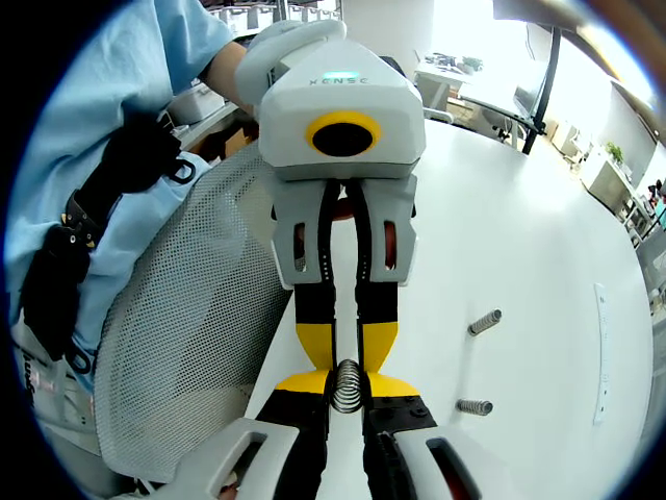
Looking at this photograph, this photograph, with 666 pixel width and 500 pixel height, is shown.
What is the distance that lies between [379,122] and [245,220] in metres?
0.232

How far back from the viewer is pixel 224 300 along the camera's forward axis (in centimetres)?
23.5

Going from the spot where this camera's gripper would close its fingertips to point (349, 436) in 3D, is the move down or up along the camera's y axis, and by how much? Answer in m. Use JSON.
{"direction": "down", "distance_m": 0.118}

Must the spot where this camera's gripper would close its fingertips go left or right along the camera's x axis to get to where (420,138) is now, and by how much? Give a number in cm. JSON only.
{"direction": "right", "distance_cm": 2.7}

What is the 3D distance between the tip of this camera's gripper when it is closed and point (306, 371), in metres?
0.117

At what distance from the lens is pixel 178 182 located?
0.169 metres

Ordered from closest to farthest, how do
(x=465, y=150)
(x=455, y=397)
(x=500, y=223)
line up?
(x=455, y=397) → (x=500, y=223) → (x=465, y=150)

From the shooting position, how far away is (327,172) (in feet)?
0.350

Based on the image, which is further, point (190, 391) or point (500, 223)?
point (500, 223)

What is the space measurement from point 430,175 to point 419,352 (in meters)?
0.324

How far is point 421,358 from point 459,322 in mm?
67

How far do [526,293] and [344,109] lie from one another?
0.344 metres

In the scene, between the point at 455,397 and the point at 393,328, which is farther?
the point at 455,397

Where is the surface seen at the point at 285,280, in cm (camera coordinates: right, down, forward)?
(-3.2, 0.8, 11.8)

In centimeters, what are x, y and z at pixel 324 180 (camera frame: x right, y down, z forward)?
(-1.1, -4.8, 11.8)

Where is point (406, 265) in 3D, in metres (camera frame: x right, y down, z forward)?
(0.035, 0.000, 0.119)

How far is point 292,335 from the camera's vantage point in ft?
0.792

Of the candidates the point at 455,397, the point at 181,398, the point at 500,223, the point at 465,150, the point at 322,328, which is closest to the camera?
the point at 322,328

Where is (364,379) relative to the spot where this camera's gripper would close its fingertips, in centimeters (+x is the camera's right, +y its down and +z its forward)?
(0.7, -0.1, -1.9)

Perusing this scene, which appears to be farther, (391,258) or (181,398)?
(181,398)

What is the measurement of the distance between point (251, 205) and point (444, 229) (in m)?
0.278

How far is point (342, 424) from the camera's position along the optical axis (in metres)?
0.189

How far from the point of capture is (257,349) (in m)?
0.266

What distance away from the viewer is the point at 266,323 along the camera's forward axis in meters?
0.283

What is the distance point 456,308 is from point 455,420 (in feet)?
0.452

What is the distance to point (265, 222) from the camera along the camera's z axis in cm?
27.7

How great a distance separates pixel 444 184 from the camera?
365mm
